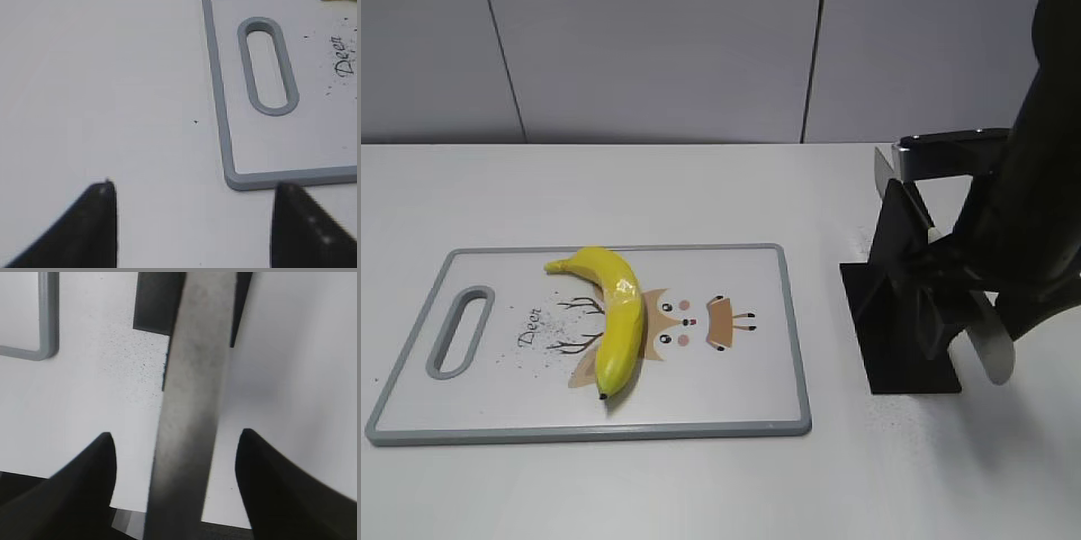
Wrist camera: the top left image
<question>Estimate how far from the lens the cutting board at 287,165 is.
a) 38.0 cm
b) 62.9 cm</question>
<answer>a</answer>
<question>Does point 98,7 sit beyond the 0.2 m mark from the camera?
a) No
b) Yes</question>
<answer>b</answer>
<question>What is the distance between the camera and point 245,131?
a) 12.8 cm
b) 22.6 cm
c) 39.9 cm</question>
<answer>c</answer>
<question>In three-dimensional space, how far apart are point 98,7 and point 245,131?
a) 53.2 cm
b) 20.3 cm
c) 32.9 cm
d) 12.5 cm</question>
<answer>b</answer>
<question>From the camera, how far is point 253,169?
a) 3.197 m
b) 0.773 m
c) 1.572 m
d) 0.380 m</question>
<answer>d</answer>
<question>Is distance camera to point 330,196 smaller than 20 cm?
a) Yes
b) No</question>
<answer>b</answer>
